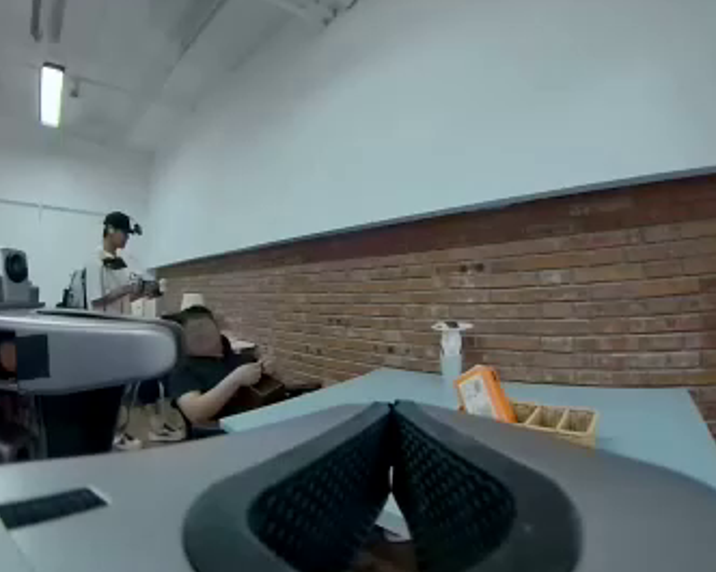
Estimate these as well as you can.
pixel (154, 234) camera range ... 3.94 m.
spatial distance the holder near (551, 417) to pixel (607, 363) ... 0.46 m.
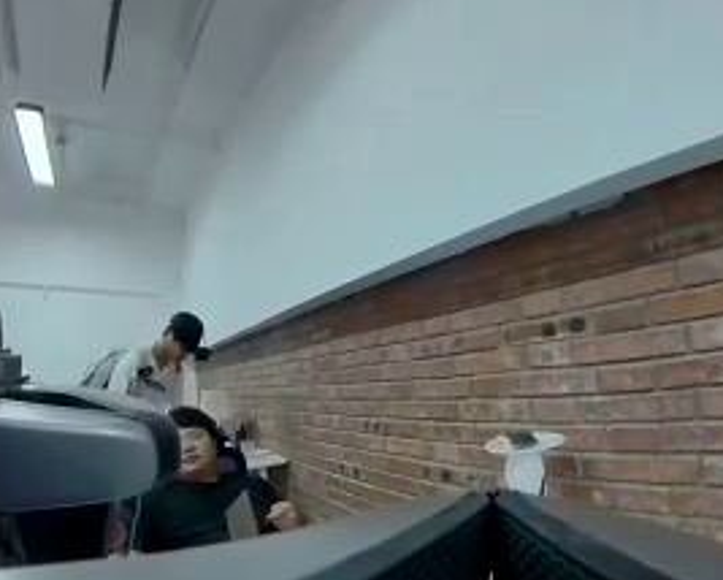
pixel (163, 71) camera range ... 2.83 m.
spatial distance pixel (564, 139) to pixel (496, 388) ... 0.58 m.
